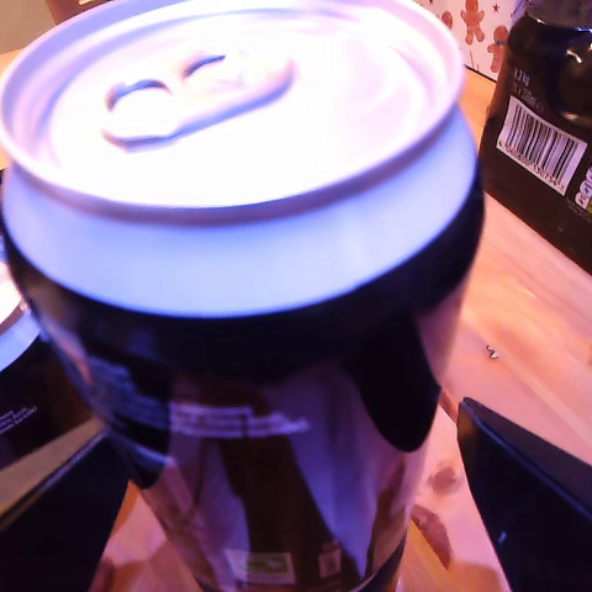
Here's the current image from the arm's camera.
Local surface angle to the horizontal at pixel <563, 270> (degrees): 0
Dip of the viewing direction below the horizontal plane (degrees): 48
